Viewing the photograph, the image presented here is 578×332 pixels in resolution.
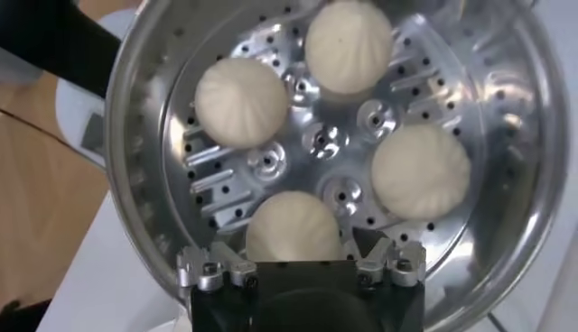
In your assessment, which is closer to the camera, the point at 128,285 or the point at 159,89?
the point at 159,89

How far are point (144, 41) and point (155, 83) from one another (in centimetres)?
3.7

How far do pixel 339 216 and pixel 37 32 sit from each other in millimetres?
719

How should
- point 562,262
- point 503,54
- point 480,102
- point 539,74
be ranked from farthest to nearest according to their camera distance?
point 562,262, point 480,102, point 503,54, point 539,74

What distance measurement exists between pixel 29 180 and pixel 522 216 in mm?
1628

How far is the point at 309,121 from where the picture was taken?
0.260 m

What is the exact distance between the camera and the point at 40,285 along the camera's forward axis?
3.922 feet

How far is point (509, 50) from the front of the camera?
20.7 cm

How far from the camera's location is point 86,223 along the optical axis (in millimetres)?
1208

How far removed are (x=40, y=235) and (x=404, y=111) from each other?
1.517 metres

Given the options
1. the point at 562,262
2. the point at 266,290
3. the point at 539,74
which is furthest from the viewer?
the point at 562,262

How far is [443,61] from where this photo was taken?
249 millimetres

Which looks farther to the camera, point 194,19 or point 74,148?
point 74,148

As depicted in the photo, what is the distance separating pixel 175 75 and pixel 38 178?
1.373 metres

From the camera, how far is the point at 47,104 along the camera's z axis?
1262 mm

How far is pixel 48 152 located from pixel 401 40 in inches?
58.68

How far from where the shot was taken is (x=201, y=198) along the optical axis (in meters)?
0.261

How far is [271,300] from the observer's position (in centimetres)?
13.1

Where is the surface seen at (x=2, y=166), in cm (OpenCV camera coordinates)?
(-122.0, -2.1, 124.7)

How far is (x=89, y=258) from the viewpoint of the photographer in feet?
1.335

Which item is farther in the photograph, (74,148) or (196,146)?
(74,148)

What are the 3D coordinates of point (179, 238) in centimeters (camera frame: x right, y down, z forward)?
(-9.0, 5.5, 24.1)

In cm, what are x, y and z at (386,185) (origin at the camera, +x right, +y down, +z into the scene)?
(7.5, 1.1, 23.4)
